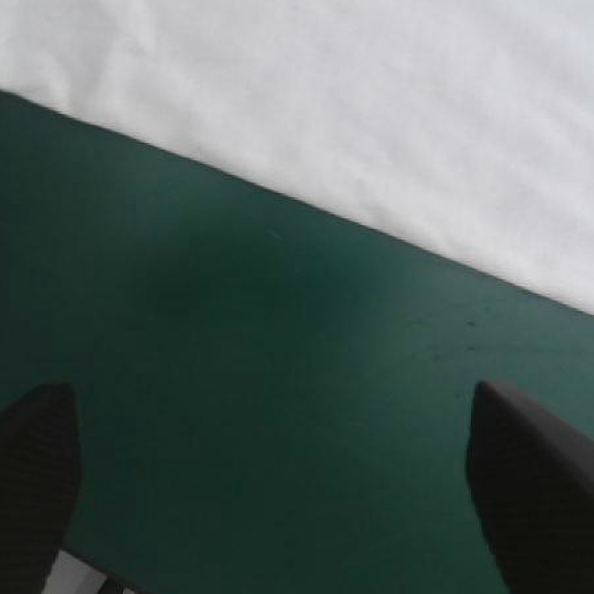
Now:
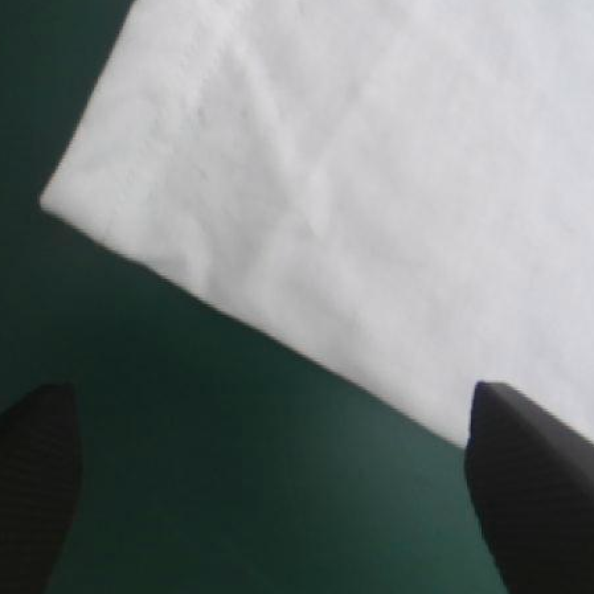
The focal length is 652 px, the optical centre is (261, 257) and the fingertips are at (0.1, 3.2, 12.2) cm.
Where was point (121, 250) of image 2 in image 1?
out of view
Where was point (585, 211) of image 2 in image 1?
out of view
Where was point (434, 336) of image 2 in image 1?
[255, 114]
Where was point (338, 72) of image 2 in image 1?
out of view
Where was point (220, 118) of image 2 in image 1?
out of view
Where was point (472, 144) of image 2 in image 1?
out of view
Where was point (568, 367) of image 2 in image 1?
[367, 121]
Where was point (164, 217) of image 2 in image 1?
[24, 55]
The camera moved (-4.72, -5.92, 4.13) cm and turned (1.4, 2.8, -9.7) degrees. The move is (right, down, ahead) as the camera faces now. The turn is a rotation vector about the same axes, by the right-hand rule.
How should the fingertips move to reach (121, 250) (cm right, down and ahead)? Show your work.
Match in image 1: out of view, so can't triangulate
Depth by eye ≈ 15.6 cm
Right of the camera = (x − centre x) × depth ÷ focal length = (121 − 261) × 15.6 ÷ 652 = -3.3 cm
Down from the camera = (y − centre y) × depth ÷ focal length = (250 − 257) × 15.6 ÷ 652 = -0.2 cm
From the fingertips = (right, down, depth) − fingertips = (-3.3, -0.2, 15.6) − (0.1, 3.2, 12.2) = (-3.4, -3.4, 3.4) cm
Would closing now pinch that exact spot? no
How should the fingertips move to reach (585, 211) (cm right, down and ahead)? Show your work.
Match in image 1: out of view, so can't triangulate
Depth by eye ≈ 16.0 cm
Right of the camera = (x − centre x) × depth ÷ focal length = (585 − 261) × 16.0 ÷ 652 = 8.0 cm
Down from the camera = (y − centre y) × depth ÷ focal length = (211 − 257) × 16.0 ÷ 652 = -1.1 cm
From the fingertips = (right, down, depth) − fingertips = (8.0, -1.1, 16.0) − (0.1, 3.2, 12.2) = (7.9, -4.3, 3.8) cm
Would closing now pinch that exact spot? no
